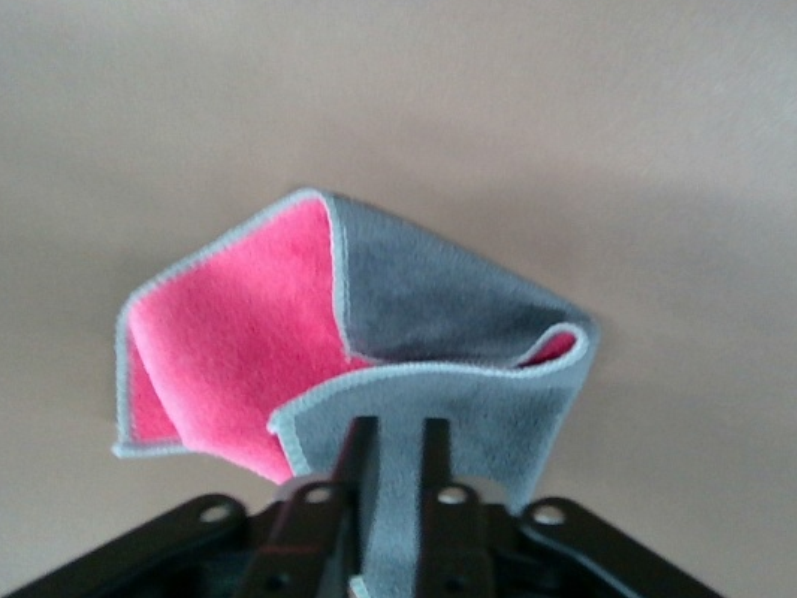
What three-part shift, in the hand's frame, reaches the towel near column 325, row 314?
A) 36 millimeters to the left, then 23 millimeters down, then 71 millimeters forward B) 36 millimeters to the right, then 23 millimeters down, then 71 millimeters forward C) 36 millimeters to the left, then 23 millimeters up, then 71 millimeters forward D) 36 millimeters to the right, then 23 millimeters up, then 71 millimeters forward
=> C
